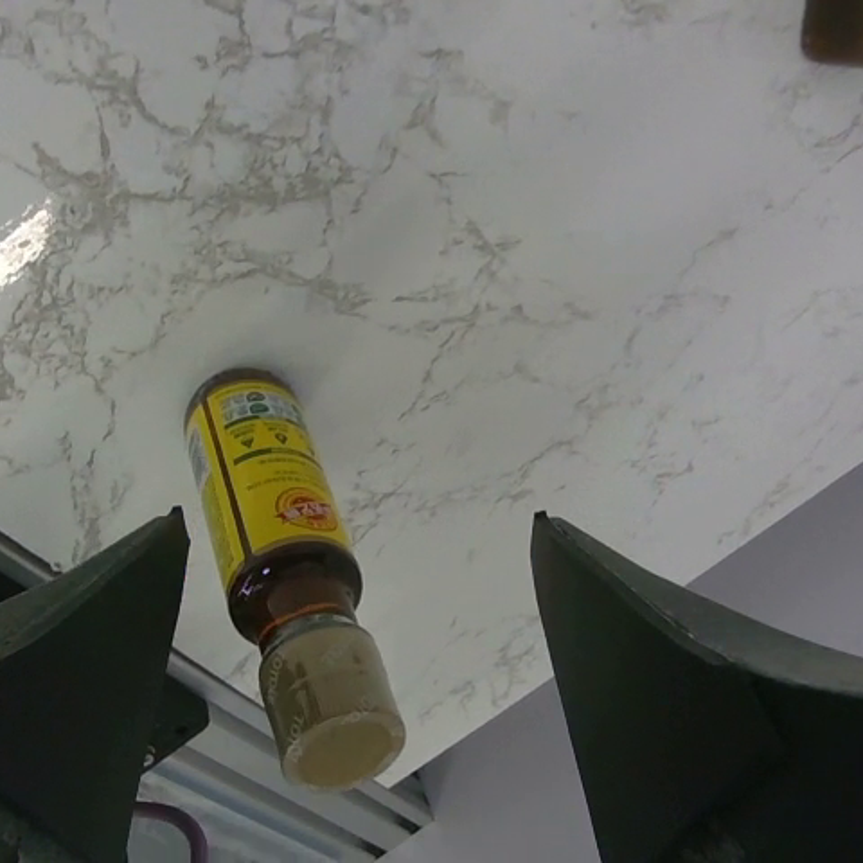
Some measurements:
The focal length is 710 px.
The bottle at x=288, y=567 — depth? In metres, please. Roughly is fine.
approximately 0.18 m
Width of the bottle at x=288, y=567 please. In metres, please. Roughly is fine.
approximately 0.03 m
